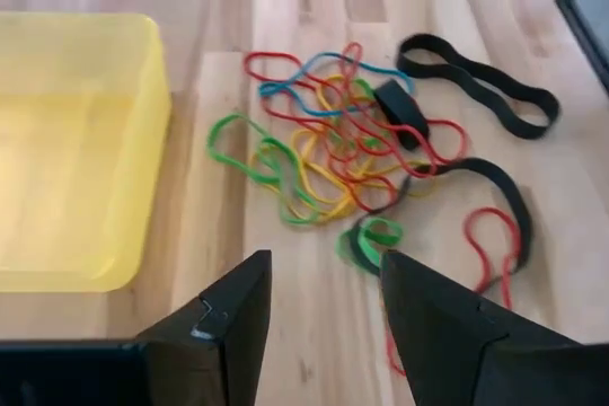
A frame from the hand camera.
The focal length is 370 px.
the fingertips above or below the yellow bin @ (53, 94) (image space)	below
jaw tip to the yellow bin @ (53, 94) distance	12 inches
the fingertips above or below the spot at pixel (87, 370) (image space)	above
